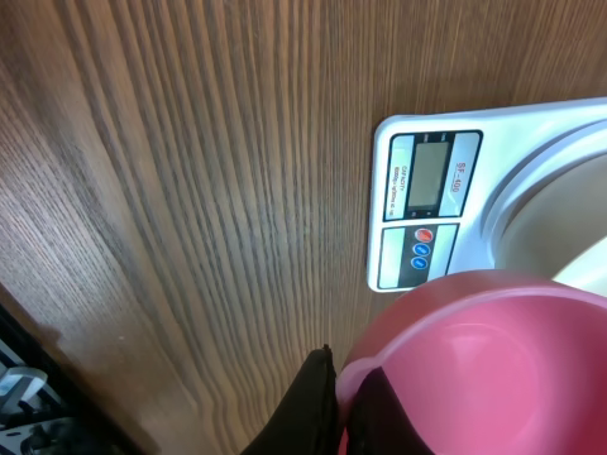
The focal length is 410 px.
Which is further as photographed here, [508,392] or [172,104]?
[172,104]

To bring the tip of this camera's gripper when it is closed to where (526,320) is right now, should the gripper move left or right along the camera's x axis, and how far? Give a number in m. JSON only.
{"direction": "right", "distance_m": 0.041}

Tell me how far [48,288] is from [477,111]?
0.998ft

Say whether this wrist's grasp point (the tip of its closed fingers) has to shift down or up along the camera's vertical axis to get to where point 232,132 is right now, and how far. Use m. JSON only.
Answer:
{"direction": "up", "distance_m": 0.088}

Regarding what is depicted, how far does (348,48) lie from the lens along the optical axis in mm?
212

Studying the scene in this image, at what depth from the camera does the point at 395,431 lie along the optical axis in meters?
0.059

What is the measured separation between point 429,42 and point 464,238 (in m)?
0.139

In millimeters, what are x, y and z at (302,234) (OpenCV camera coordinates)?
(0, 5, 296)

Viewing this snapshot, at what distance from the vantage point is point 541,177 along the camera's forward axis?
23.8cm

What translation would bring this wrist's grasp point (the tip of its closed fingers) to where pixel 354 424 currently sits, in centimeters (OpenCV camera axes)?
(0.0, 0.0, -2.4)

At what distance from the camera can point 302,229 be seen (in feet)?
0.960

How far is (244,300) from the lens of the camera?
1.099ft

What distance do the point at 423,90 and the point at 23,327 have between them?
1.076ft

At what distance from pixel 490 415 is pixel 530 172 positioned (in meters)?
0.187

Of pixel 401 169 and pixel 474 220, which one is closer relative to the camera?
pixel 401 169

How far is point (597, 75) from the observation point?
0.783 feet

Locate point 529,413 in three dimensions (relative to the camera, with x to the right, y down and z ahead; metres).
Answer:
(0.057, 0.047, 0.097)

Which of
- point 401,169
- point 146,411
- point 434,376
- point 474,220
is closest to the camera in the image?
point 434,376

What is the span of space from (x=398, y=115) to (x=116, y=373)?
1.071 feet

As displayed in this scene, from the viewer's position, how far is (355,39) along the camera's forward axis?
0.687ft

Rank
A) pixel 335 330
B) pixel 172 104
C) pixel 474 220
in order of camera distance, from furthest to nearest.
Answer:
1. pixel 335 330
2. pixel 474 220
3. pixel 172 104

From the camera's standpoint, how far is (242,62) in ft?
0.693

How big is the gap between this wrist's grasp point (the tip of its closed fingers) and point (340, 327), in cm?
29.4

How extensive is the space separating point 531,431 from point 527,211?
0.555 feet

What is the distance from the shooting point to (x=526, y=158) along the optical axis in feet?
0.804

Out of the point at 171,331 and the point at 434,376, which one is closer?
the point at 434,376

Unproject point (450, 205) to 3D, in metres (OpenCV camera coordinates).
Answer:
(0.099, -0.015, 0.267)
